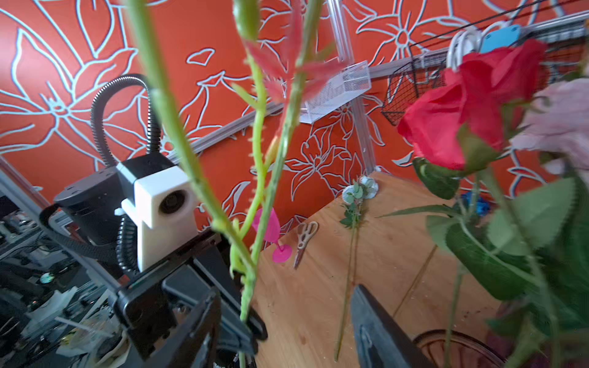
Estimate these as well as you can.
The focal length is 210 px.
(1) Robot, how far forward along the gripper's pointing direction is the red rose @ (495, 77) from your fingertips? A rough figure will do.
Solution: 7 cm along the approach axis.
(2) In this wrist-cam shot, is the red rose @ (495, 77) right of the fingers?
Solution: Yes
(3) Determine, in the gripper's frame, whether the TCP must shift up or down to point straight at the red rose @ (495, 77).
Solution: It's up.
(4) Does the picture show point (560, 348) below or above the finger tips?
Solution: In the picture, point (560, 348) is below the finger tips.
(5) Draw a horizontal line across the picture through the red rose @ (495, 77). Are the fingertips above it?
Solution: No.
